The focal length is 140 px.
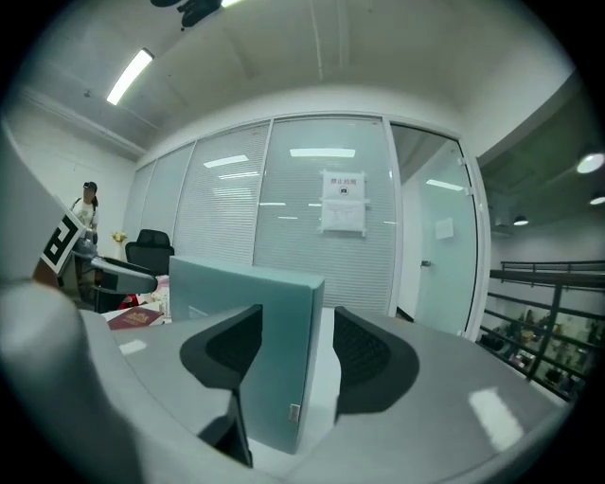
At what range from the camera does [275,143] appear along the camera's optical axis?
113.3cm

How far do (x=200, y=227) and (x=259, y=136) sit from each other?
3.492 ft

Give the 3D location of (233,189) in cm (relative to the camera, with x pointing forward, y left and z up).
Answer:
(117.7, 62.4, 46.9)

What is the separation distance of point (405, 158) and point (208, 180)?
208.6 cm

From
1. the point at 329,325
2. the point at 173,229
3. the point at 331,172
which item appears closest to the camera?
the point at 329,325

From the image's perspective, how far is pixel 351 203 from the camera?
988 mm

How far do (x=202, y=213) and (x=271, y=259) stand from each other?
0.870 meters

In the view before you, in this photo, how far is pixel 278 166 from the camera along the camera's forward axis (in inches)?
43.75

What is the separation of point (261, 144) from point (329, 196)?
0.829 meters

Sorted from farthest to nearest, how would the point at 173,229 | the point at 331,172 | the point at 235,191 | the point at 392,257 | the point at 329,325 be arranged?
the point at 173,229, the point at 235,191, the point at 331,172, the point at 392,257, the point at 329,325

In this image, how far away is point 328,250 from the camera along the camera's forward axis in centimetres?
101.2

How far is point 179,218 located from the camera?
130.2 cm

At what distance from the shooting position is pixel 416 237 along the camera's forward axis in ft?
5.631

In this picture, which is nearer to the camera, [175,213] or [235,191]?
[235,191]

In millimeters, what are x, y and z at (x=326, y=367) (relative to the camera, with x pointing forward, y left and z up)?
(338, -69, -365)

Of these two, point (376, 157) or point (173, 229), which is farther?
point (173, 229)

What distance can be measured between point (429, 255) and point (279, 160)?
203.9 cm

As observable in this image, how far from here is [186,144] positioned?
1.387m

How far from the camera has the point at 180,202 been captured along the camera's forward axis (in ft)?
4.323

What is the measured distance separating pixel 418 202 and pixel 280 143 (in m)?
1.836

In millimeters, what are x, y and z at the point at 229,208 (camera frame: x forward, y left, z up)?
(1171, 645, 292)

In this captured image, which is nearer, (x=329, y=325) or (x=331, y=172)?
(x=329, y=325)

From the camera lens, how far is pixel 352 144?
1.012m
